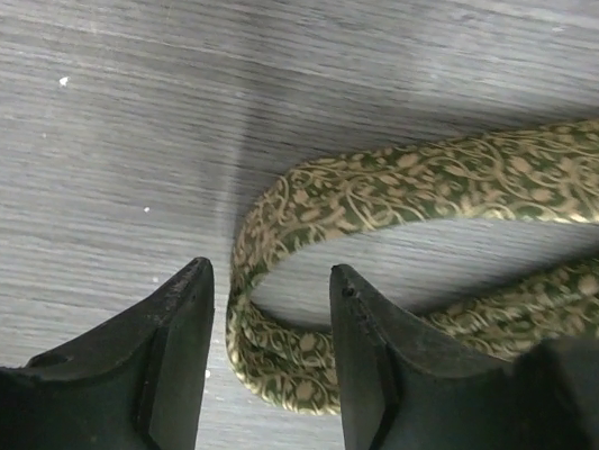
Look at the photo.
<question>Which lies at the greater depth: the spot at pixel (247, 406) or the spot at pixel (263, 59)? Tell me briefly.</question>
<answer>Probably the spot at pixel (247, 406).</answer>
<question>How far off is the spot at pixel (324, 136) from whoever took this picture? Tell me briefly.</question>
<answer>The spot at pixel (324, 136) sits about 14.2cm away.</answer>
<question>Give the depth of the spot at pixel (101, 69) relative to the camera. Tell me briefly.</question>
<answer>12.5cm from the camera.</answer>
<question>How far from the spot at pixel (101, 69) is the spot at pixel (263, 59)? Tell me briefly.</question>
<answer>approx 4.3cm</answer>
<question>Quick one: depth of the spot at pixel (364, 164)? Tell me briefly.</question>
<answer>The spot at pixel (364, 164) sits about 13.6cm away.</answer>
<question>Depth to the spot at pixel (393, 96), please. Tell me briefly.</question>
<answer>Depth: 13.6cm.</answer>
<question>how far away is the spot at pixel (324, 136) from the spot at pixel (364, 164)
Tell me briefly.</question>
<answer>Roughly 1.5cm in a straight line.</answer>
